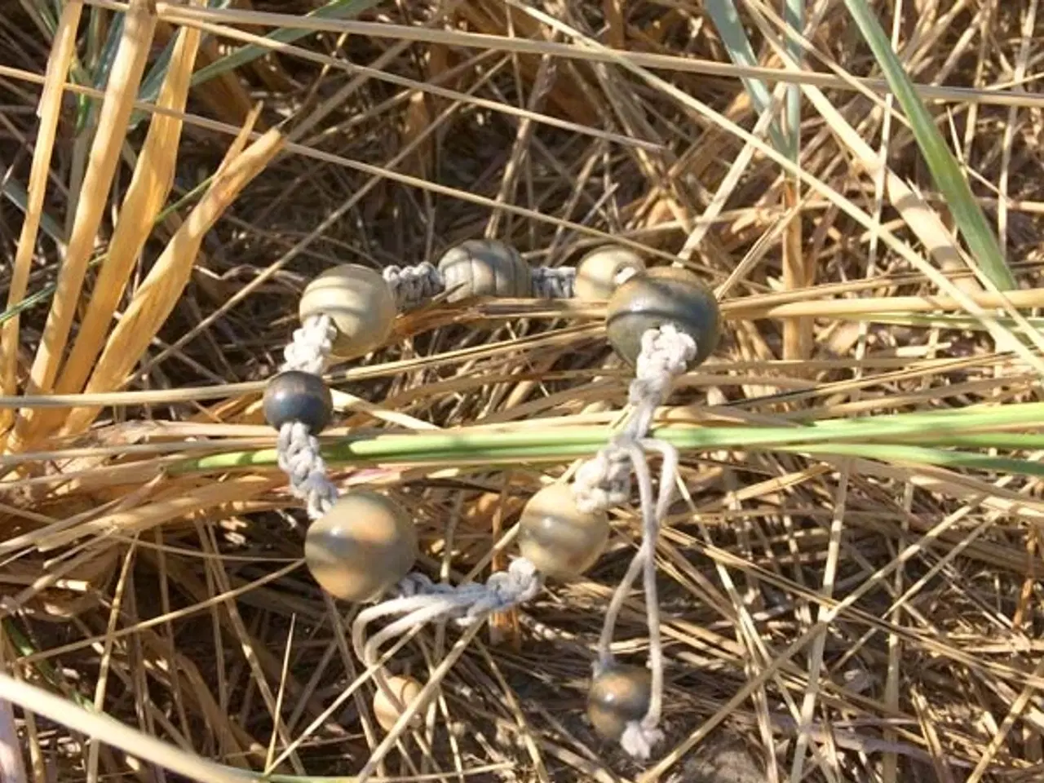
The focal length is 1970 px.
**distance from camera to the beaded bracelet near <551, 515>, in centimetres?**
31.4 centimetres.

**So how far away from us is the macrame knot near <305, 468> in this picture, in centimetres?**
31.8 centimetres.

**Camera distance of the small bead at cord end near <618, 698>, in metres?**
0.294 metres.

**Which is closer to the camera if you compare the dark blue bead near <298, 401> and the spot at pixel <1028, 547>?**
The dark blue bead near <298, 401>.

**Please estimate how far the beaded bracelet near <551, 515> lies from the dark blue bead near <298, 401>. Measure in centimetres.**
4.6 centimetres.

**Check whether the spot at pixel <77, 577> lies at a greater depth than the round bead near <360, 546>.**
Yes.

